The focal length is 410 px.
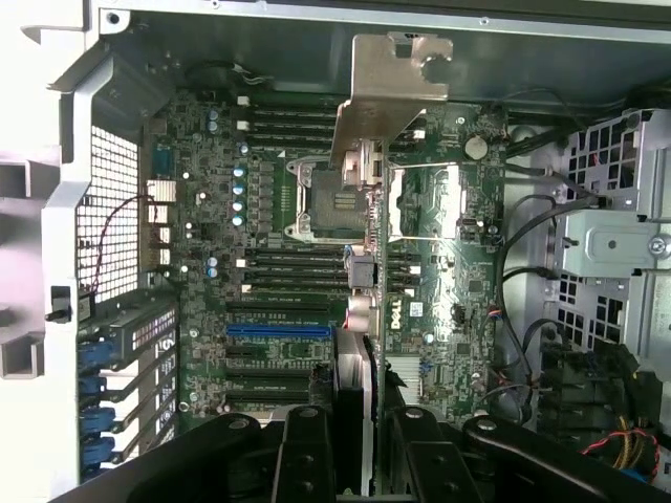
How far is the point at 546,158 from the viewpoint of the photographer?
385 mm

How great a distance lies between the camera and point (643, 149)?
0.292 m

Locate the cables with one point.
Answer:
[526,272]

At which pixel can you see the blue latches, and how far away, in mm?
(100,410), 250 mm

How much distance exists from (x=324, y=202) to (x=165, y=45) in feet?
0.544

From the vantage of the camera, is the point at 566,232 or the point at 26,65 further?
the point at 26,65

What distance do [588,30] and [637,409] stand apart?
0.260 metres

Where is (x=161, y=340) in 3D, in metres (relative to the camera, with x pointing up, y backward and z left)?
(-0.066, -0.326, 0.137)

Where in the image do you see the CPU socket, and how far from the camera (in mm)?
(330, 198), 360 mm

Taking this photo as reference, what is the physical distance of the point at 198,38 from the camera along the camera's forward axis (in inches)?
9.57

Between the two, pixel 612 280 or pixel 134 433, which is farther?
pixel 612 280

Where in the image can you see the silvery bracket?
(393,95)

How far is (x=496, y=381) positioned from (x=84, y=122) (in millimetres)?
377

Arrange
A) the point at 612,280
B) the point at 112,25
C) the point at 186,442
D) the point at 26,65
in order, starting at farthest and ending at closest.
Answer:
the point at 26,65
the point at 612,280
the point at 112,25
the point at 186,442

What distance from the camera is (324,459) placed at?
0.273 ft

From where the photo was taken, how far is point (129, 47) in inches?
9.14

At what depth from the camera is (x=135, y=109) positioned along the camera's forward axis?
0.905 ft

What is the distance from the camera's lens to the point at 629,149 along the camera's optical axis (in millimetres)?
303

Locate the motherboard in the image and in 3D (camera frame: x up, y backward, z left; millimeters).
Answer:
(273, 272), at (-15, -361, 54)

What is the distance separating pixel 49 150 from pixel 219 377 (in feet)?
0.828

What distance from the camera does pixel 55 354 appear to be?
0.212 metres

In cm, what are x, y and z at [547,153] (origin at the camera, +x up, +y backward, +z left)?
(9.7, -38.5, -20.0)

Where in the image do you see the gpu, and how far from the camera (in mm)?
(360, 367), 131 mm
